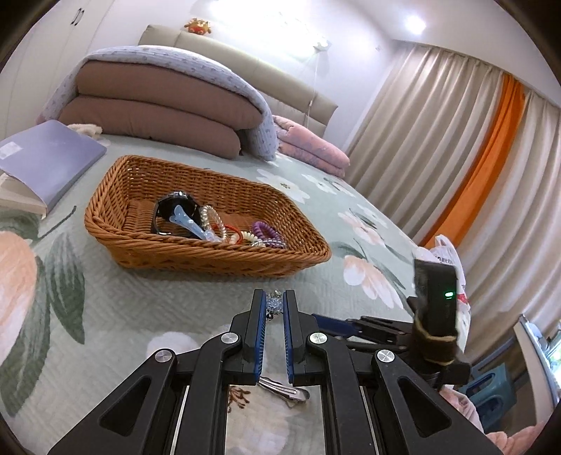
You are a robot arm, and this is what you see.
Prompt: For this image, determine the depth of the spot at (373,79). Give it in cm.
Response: 180.7 centimeters

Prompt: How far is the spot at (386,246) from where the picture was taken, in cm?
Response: 69.5 centimeters

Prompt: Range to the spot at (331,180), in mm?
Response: 1317 millimeters

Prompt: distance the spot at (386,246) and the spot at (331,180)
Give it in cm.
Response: 74.4 centimeters

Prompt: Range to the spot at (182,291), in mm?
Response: 203 millimeters

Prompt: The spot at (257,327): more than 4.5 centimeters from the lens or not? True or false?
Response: True

